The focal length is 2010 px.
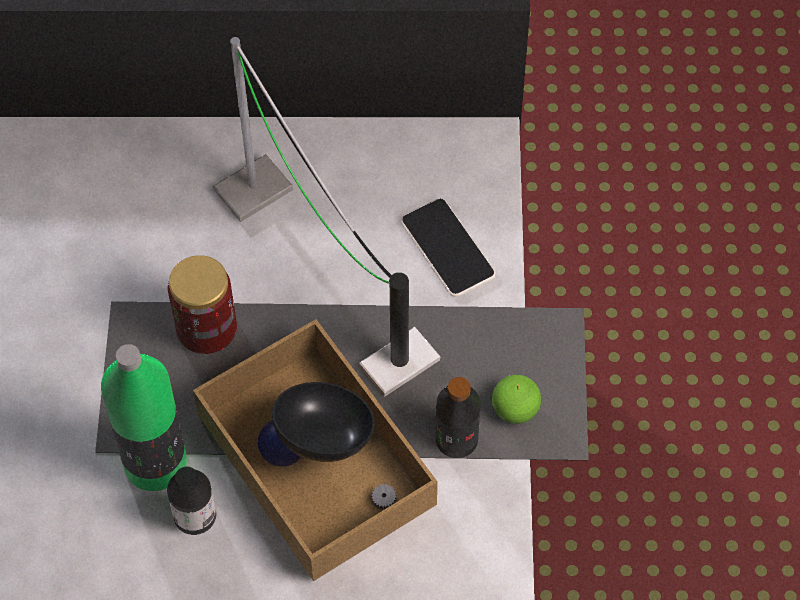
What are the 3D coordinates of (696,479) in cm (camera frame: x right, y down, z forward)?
(54.0, 32.7, 365.8)

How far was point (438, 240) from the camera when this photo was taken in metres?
2.94

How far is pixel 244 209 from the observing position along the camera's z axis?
296.3cm

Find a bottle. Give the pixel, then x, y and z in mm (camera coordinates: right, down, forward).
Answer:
[143,418], at (-327, 151, 2564)

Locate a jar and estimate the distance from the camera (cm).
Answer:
(202,304), 274.0 cm

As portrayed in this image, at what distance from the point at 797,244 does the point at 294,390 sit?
1508 mm

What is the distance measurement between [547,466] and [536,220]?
532 millimetres

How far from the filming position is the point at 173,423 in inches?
103.85

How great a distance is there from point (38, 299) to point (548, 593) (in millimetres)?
1139

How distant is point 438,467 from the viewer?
2771mm

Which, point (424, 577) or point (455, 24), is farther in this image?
point (455, 24)

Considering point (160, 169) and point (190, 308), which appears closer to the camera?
point (190, 308)

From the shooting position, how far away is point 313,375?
2838 millimetres

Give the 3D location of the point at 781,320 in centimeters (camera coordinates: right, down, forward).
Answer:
(72.6, 3.9, 382.4)

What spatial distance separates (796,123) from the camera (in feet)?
13.29

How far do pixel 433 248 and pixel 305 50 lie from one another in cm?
37.3

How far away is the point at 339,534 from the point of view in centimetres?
271.6

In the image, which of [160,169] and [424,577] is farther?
[160,169]

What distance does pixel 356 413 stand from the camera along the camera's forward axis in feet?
9.00
